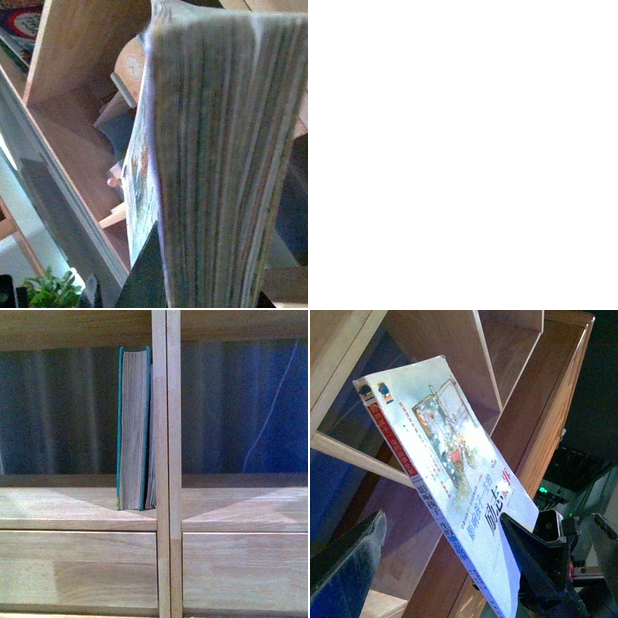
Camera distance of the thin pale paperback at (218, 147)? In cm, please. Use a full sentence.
The thin pale paperback at (218, 147) lies at roughly 6.0 centimeters from the camera.
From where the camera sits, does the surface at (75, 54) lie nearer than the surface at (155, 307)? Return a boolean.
False
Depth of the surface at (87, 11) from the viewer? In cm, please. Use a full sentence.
The surface at (87, 11) sits 56.4 centimeters from the camera.
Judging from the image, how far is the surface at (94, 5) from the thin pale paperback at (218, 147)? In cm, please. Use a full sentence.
The distance from the surface at (94, 5) to the thin pale paperback at (218, 147) is 56.6 centimeters.
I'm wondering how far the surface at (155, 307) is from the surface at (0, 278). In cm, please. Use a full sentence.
The surface at (0, 278) and the surface at (155, 307) sit about 28.7 centimeters from each other.
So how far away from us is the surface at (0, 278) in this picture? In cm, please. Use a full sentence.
The surface at (0, 278) is at a depth of 30.1 centimeters.
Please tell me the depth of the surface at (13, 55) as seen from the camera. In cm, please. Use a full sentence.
Looking through the camera, the surface at (13, 55) is about 71.4 centimeters away.
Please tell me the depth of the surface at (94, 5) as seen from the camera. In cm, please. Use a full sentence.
Looking through the camera, the surface at (94, 5) is about 55.8 centimeters away.
